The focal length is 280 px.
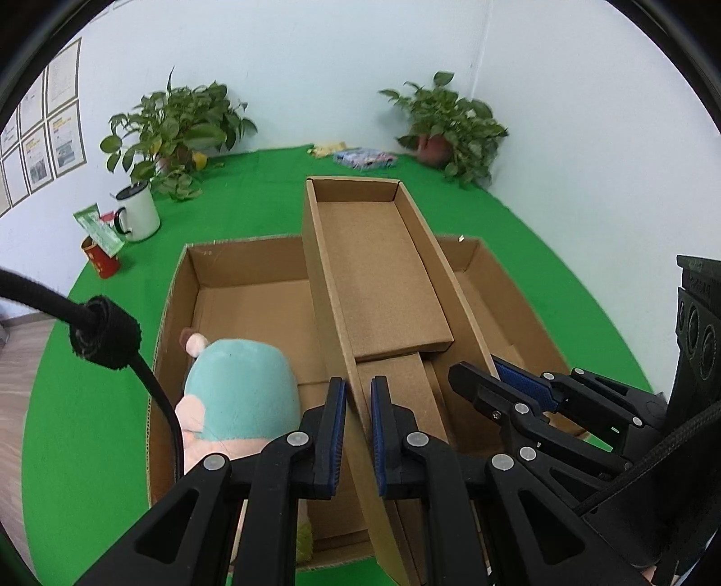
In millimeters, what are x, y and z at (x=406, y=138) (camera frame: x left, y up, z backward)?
(-177, 673, -908)

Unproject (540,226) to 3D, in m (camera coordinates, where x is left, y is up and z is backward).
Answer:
(-0.537, 0.254, -0.669)

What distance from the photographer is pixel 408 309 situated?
18.8 centimetres

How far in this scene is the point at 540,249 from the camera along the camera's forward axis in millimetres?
655

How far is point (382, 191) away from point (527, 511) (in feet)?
0.817

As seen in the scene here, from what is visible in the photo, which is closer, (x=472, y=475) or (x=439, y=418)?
(x=472, y=475)

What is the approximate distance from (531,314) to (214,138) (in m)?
0.794

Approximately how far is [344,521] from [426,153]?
1041 millimetres

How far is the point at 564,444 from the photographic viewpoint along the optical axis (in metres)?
0.077

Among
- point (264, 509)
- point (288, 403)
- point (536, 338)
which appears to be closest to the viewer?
point (264, 509)

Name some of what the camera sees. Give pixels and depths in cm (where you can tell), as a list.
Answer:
- red can (102, 259)
- colourful packet (365, 158): 80.4 cm
- green mat (96, 428)
- long narrow cardboard box (379, 271): 20.3 cm
- green packet (97, 228)
- white mug (138, 212): 41.5 cm

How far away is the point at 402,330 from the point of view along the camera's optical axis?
0.590 ft

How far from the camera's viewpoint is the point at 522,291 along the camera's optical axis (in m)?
0.506

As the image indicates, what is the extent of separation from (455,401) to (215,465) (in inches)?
5.88

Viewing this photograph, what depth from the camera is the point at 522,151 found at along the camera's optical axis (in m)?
0.658

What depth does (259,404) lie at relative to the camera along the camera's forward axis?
0.202 m

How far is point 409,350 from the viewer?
0.583 ft

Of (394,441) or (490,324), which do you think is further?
(490,324)
